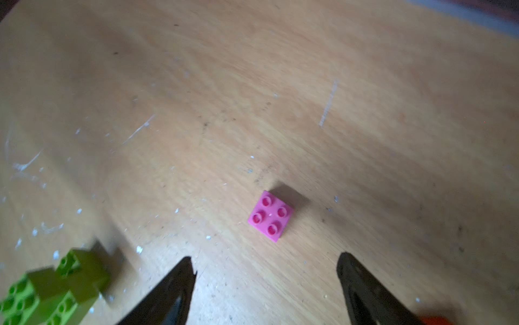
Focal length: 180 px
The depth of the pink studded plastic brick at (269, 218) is 6.3 in.
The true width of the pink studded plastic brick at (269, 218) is 1.2 in.
